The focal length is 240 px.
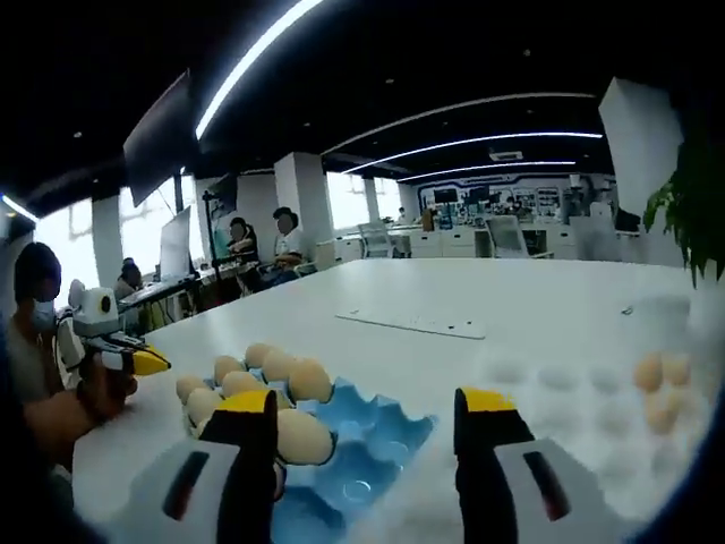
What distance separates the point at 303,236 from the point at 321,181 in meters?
2.59

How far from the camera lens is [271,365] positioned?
221 mm

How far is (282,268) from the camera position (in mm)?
2121

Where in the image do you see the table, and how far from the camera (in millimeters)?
(453, 306), 427 millimeters

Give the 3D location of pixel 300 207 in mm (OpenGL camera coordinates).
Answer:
(-1178, 1306, -4016)

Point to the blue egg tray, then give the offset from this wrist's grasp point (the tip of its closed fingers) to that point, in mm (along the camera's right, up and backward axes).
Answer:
(380, 436), offset (-2, -56, -17)

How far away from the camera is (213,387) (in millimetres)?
204

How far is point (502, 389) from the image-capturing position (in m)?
0.19

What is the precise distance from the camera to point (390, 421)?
6.25 inches

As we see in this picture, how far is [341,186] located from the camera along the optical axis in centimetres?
515.8

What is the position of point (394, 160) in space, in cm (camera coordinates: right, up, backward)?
(64.7, 278.7, -499.0)

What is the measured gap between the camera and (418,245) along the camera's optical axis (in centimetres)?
271.3

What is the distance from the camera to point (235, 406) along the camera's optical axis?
0.08 m

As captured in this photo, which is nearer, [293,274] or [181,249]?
[181,249]

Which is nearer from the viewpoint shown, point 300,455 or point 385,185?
point 300,455

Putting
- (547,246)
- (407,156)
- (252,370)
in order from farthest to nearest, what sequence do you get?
(407,156), (547,246), (252,370)

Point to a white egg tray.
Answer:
(566,397)

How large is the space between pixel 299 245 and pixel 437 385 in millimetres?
2111

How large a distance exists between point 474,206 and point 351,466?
5.60 m

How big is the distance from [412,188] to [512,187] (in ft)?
8.09
